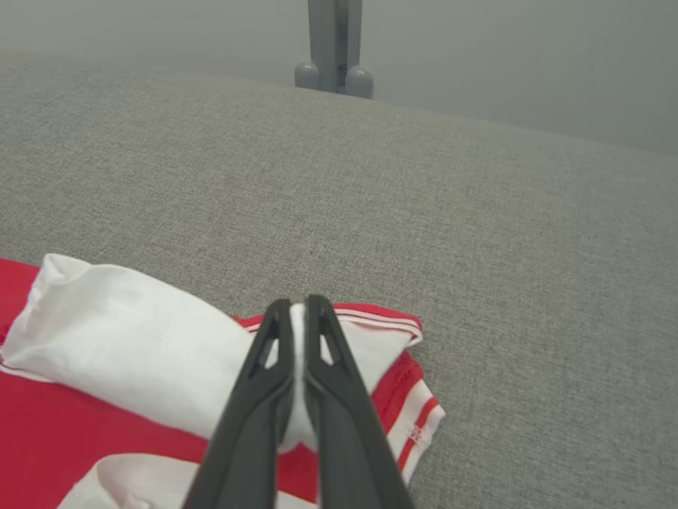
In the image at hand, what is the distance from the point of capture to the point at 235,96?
0.35 metres

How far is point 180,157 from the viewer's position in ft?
0.93

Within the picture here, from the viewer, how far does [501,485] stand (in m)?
0.16

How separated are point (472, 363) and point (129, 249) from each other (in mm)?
182

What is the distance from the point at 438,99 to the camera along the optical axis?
0.61m

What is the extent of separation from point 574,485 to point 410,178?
0.18 meters

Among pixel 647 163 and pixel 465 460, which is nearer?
pixel 465 460

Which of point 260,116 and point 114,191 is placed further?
point 260,116

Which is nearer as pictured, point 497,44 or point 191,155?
point 191,155

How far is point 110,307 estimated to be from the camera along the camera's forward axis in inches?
5.37

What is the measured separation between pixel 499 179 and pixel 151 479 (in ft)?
0.81

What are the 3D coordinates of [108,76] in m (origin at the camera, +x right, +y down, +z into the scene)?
(-0.210, -0.162, 0.379)

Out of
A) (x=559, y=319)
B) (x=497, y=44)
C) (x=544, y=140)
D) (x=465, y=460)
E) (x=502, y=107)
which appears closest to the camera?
(x=465, y=460)

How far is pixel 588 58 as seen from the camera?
0.52 m

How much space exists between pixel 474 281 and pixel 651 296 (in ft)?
0.28

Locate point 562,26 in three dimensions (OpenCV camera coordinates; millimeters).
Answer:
(241, -247, 501)

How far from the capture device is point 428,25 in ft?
1.80

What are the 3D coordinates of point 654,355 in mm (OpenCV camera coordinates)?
(139, 45, 201)

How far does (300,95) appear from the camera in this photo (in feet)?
1.18

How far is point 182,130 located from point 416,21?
14.72 inches

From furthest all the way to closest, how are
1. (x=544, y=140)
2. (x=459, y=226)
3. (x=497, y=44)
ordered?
(x=497, y=44) → (x=544, y=140) → (x=459, y=226)

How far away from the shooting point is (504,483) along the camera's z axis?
0.16 meters

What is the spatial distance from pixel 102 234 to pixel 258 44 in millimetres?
497
